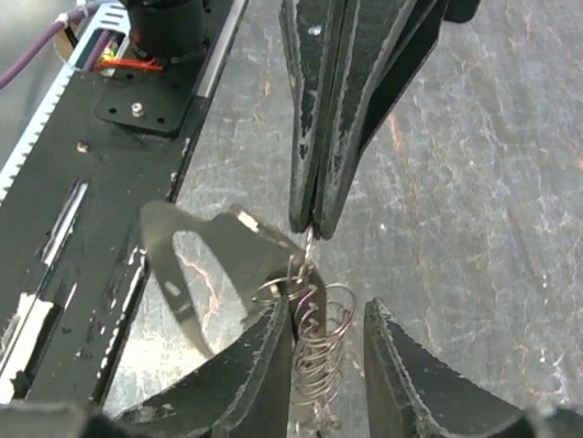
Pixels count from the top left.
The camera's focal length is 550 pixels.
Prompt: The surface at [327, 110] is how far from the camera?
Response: Approx. 0.134 metres

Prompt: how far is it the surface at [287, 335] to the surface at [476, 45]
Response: Approx. 0.504 metres

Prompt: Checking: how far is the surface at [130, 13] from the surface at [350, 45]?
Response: Approx. 0.385 metres

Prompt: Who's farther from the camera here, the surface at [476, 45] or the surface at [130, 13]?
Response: The surface at [476, 45]

